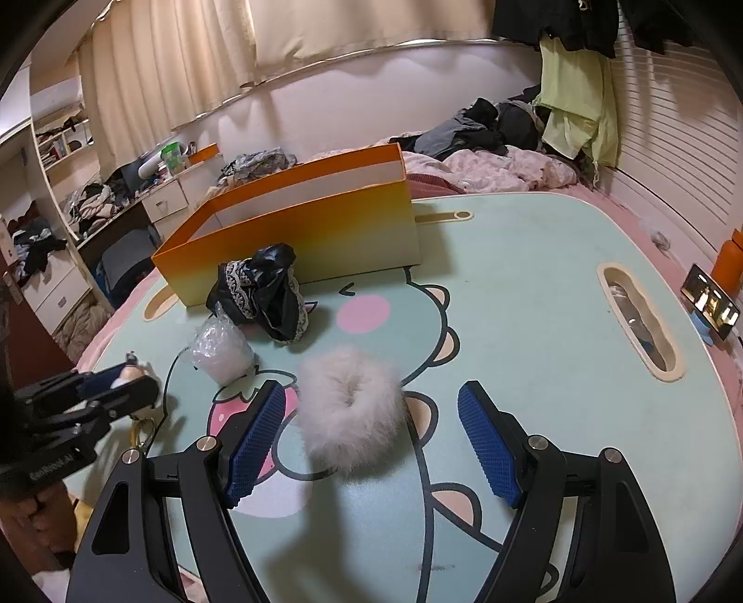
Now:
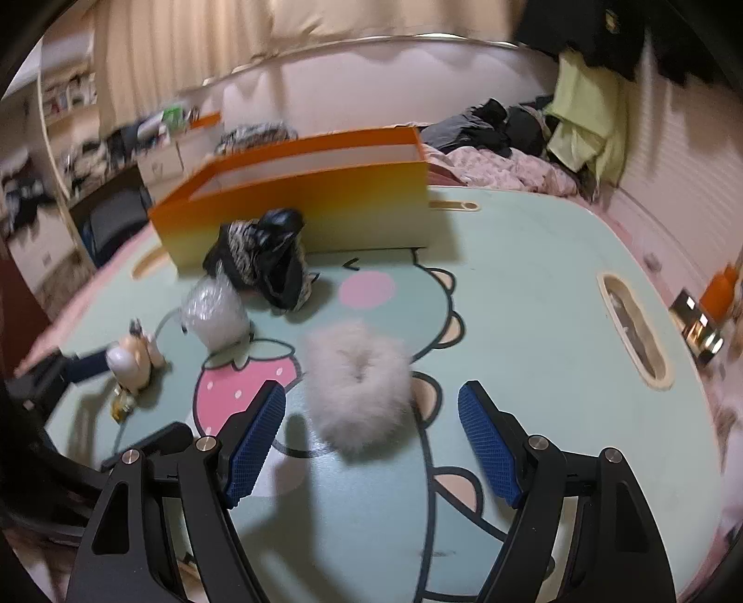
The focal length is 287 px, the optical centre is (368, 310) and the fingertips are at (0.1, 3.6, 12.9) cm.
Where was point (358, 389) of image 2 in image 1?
[346, 414]
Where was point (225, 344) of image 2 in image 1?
[232, 378]
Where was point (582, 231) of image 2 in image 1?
[579, 224]
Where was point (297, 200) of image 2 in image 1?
[290, 232]
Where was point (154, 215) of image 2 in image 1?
[157, 258]
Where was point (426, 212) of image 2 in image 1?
[413, 229]
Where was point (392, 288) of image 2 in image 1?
[387, 309]
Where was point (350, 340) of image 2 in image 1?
[342, 366]
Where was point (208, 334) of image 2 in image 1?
[215, 370]
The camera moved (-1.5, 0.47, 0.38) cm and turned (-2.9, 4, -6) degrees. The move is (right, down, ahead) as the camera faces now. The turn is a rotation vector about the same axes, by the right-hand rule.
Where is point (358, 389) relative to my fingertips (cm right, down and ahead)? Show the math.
Match in image 1: (346, 414)
Lens distortion: small
With the camera's turn undone = (346, 414) rotated by (2.9, -4, 6) degrees = (316, 395)
Shift in x = 316 − 358 = -42 px
Pixels from centre = 316 − 368 = -52 px
Depth = (focal length × move right − pixels from centre × move ahead) ÷ shift = (287 × (-1.5) − (-52) × 0.38) ÷ (-42) = (-430.5 − (-19.76)) ÷ (-42) = -410.74 ÷ (-42) = 9.8 cm
Right of the camera = (x − centre x) × depth ÷ focal length = (358 − 368) × 9.8 ÷ 287 = -0.3 cm
Down from the camera = (y − centre y) × depth ÷ focal length = (389 − 310) × 9.8 ÷ 287 = 2.7 cm
Offset = (right, down, depth) − fingertips = (-0.3, 2.7, 9.8) − (0.1, 3.6, 12.9) = (-0.4, -0.9, -3.1) cm
Between the fingers? maybe
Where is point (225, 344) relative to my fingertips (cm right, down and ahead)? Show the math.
Match in image 1: (232, 378)
Lens distortion: too large to triangulate
Estimated depth ≈ 14.7 cm
Right of the camera ≈ -8.1 cm
Down from the camera ≈ 1.9 cm
Offset = (right, down, depth) − fingertips = (-8.1, 1.9, 14.7) − (0.1, 3.6, 12.9) = (-8.2, -1.7, 1.8) cm
Between the fingers? no
